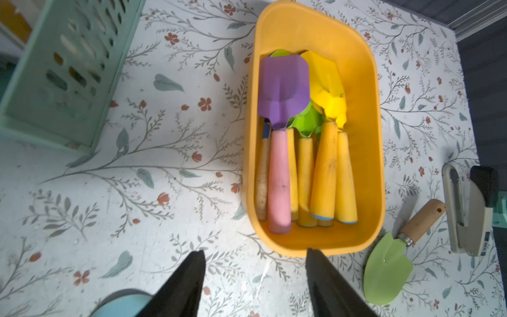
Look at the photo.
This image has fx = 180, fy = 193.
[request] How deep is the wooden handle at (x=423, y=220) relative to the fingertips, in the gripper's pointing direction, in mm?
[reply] 142 millimetres.
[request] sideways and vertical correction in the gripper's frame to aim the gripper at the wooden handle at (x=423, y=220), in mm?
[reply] Right 266 millimetres and down 117 millimetres.
